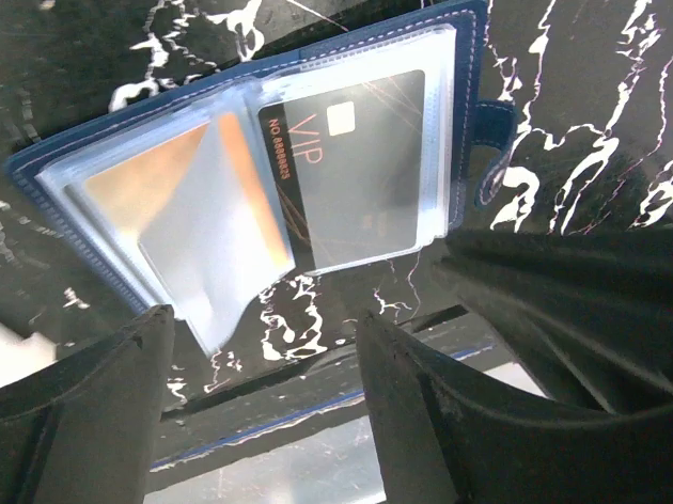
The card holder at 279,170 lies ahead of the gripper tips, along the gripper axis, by 4.9 centimeters.
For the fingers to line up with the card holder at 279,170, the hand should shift 0.6 centimeters to the right.
